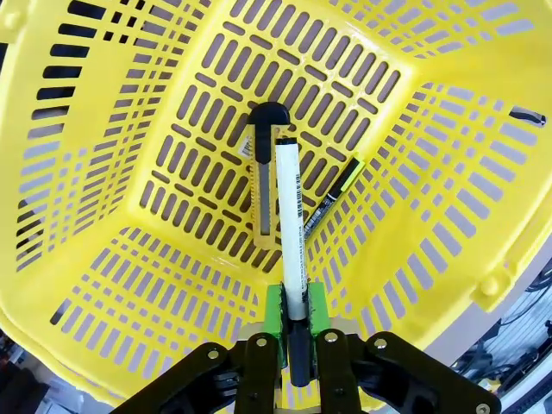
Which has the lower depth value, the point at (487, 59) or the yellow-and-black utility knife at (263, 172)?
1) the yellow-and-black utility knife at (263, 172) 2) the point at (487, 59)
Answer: 2
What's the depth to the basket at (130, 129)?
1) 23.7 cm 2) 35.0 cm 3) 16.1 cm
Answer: 1
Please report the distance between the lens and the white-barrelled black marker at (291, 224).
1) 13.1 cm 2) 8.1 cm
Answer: 1
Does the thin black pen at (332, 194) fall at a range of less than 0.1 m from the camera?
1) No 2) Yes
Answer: 1
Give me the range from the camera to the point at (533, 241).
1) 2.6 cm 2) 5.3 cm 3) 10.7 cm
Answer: 3
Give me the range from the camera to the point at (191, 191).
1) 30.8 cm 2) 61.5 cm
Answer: 1
